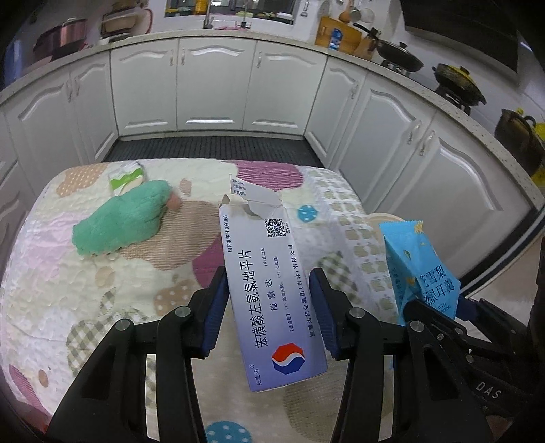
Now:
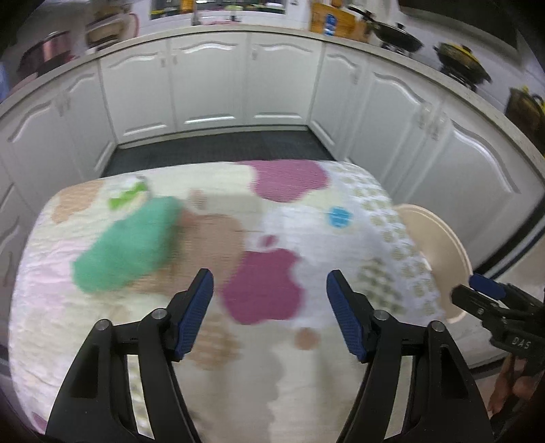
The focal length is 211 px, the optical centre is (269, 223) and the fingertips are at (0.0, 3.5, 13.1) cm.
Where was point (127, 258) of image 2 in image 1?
[121, 228]
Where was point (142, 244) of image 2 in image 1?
[136, 214]
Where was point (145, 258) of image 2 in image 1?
[137, 229]
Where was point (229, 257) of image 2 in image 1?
[207, 236]
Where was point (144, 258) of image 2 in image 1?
[136, 229]
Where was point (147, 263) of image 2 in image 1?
[138, 233]
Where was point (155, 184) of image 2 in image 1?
[151, 172]
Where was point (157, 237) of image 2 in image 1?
[149, 210]
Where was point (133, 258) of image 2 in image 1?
[126, 228]
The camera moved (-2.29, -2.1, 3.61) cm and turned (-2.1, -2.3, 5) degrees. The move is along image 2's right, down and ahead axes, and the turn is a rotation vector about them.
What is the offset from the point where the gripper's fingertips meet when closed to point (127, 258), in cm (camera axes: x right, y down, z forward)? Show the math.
Same point in image 1: (121, 228)
Lens distortion: too large to triangulate
Estimated depth ≈ 14.6 cm
Right of the camera ≈ -12.0 cm
Down from the camera ≈ 3.0 cm
From the fingertips = (right, down, depth) - fingertips = (-12.0, 3.0, 14.6) - (0.0, 3.5, 13.1) = (-12.0, -0.5, 1.5) cm
Between the fingers? no
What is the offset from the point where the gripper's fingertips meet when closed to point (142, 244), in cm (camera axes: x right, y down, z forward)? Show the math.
Same point in image 1: (136, 214)
Lens distortion: too large to triangulate
Estimated depth ≈ 14.9 cm
Right of the camera ≈ -10.4 cm
Down from the camera ≈ 1.7 cm
From the fingertips = (right, down, depth) - fingertips = (-10.4, 1.7, 14.9) - (0.0, 3.5, 13.1) = (-10.4, -1.8, 1.8) cm
Between the fingers? no
